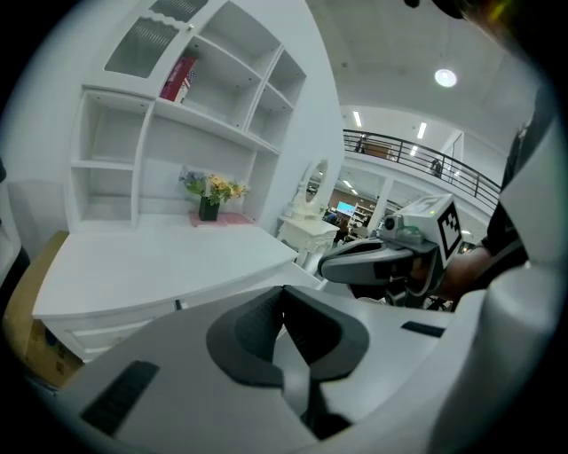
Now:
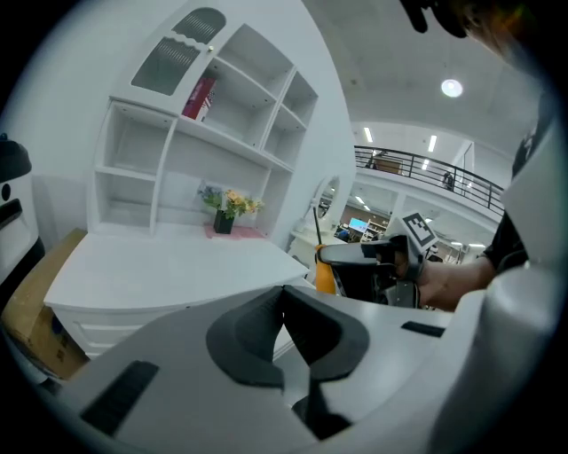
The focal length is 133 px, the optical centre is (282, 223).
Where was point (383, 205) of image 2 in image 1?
[371, 189]
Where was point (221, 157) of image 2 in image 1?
[203, 140]
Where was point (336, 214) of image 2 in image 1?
[324, 197]
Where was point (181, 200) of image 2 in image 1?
[163, 189]
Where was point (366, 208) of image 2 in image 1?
[354, 192]
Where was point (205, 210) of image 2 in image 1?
[189, 197]
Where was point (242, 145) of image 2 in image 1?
[225, 126]
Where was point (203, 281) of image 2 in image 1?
[190, 272]
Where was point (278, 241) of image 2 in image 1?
[266, 226]
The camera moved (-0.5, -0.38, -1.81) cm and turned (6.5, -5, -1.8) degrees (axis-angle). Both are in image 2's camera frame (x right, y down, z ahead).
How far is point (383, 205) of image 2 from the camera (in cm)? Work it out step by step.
In image 1: (371, 189)
Lens distortion: too large to triangulate
Depth ≈ 465.1 cm
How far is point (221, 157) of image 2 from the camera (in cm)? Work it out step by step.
In image 1: (203, 140)
Lens distortion: too large to triangulate
Depth ≈ 74.1 cm
